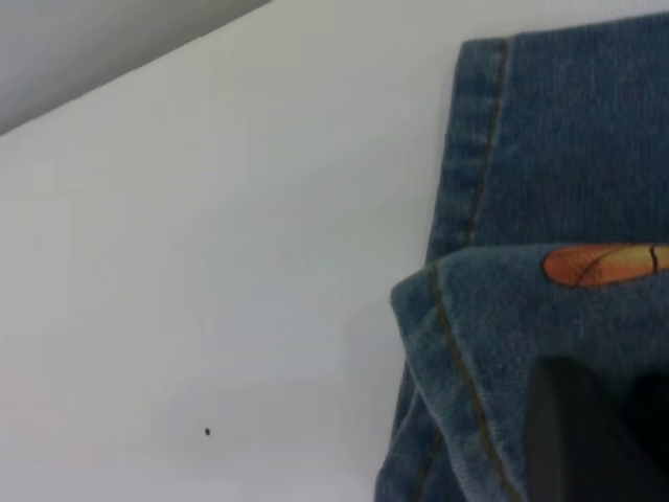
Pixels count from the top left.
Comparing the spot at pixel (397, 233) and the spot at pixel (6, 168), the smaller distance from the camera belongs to the spot at pixel (397, 233).
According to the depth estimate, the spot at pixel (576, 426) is 9.9 cm from the camera.
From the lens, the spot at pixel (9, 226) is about 28.1 cm away.
